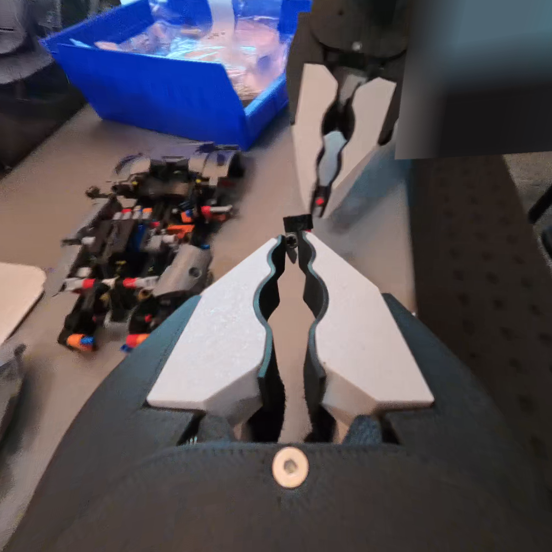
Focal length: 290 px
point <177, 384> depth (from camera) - 7 centimetres
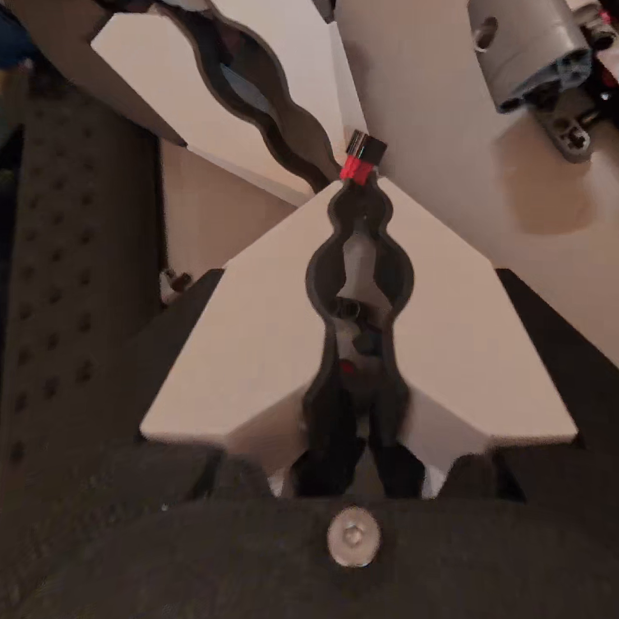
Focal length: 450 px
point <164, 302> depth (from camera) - 21 centimetres
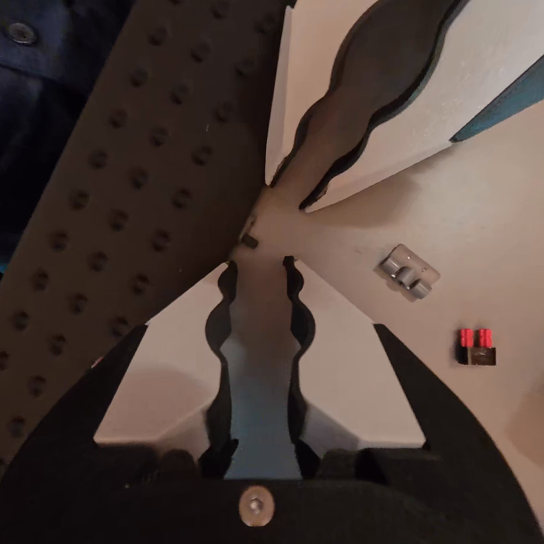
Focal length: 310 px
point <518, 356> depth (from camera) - 14 centimetres
